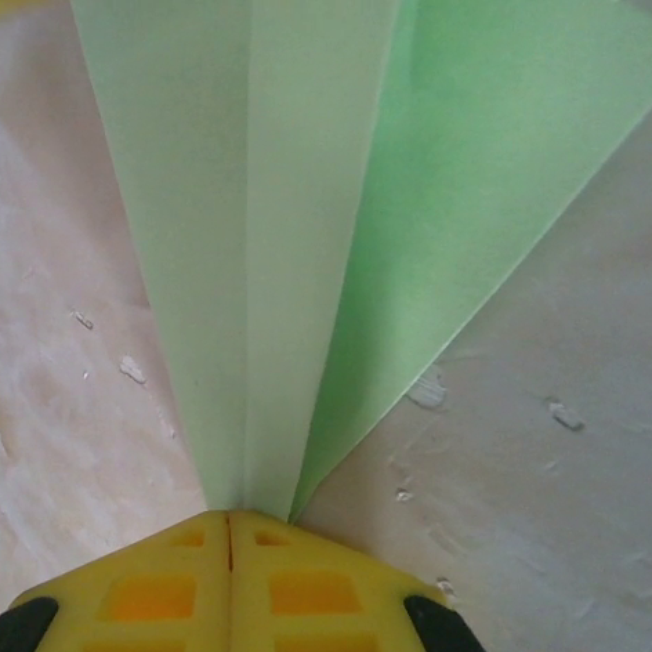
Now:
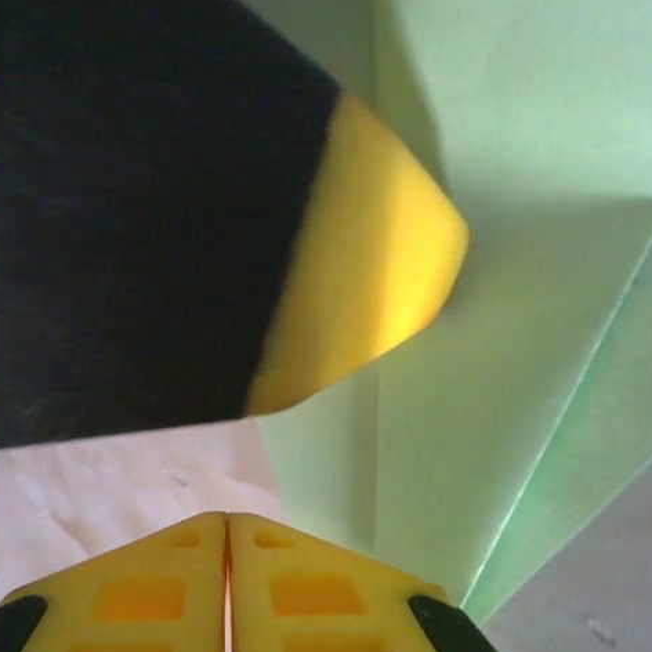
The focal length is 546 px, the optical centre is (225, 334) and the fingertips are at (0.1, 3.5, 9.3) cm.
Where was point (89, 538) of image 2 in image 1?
[0, 414]
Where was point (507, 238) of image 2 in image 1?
out of view
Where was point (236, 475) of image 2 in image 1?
[139, 301]
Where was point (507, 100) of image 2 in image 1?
out of view
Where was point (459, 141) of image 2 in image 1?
out of view
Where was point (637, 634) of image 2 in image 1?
[612, 410]
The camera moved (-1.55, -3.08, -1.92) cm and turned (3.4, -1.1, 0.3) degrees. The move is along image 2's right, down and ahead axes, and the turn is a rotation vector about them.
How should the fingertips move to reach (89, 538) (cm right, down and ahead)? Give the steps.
Match in image 1: (0, 414)
Lens distortion: small
Corrected for the turn = (0, 414) rotated by (-3.4, 1.1, -0.3) degrees = (10, 448)
Shift in y = 448 - 538 = -90 px
Pixels from centre = 448 - 334 = 114 px
Depth = (focal length × move down - pixels from centre × move ahead) / shift = (546 × (-3.08) - 114 × (-1.92)) / (-90) = (-1681.68 - (-218.88)) / (-90) = -1462.8 / (-90) = 16.3 cm
Right of the camera = (x - centre x) × depth / focal length = (89 - 225) × 16.3 / 546 = -4.1 cm
Down from the camera = (y - centre y) × depth / focal length = (538 - 334) × 16.3 / 546 = 6.1 cm
From the fingertips = (right, down, depth) - fingertips = (-4.1, 6.1, 16.3) - (0.1, 3.5, 9.3) = (-4.2, 2.6, 7.0) cm
Would the fingertips close on that exact spot? no
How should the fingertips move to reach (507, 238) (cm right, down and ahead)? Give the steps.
Match in image 1: out of view, so can't triangulate
Depth ≈ 7.8 cm
Right of the camera = (x - centre x) × depth / focal length = (507 - 225) × 7.8 / 546 = 4.0 cm
Down from the camera = (y - centre y) × depth / focal length = (238 - 334) × 7.8 / 546 = -1.4 cm
From the fingertips = (right, down, depth) - fingertips = (4.0, -1.4, 7.8) - (0.1, 3.5, 9.3) = (3.9, -4.9, -1.5) cm
Would the fingertips close on that exact spot? no
